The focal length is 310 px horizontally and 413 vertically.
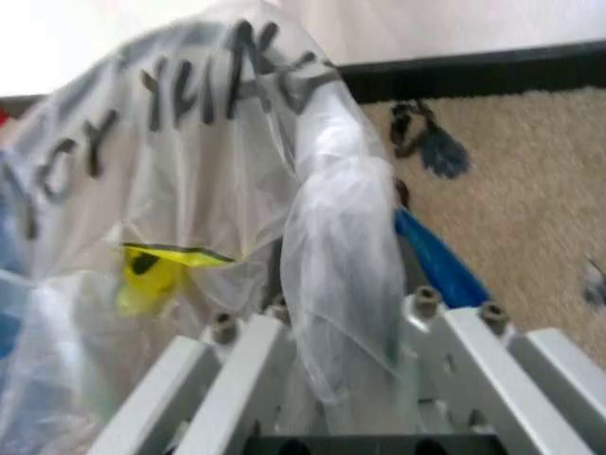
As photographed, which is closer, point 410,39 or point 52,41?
point 410,39

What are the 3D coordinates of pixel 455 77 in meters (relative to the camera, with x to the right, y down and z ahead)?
(0.192, -0.139, 0.374)

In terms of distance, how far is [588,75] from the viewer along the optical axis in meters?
0.335

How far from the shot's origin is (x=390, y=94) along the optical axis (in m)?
0.414

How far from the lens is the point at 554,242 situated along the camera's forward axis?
12.27 inches

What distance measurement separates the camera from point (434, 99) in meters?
0.401

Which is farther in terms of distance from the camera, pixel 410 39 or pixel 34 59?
pixel 34 59

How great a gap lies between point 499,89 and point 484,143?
5.5 cm

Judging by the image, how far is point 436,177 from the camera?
1.216ft

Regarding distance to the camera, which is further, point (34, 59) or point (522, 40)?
point (34, 59)

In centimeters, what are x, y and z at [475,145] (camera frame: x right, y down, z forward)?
(21.3, -7.5, 36.8)

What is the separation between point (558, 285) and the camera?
299 millimetres

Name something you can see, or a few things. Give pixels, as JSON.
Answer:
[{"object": "garbage bag", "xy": [189, 181]}]

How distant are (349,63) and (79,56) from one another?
1.501 ft

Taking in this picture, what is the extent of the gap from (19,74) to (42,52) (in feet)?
0.401

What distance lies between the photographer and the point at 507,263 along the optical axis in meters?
0.319

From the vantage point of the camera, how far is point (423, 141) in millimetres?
389

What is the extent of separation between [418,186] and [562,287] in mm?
160
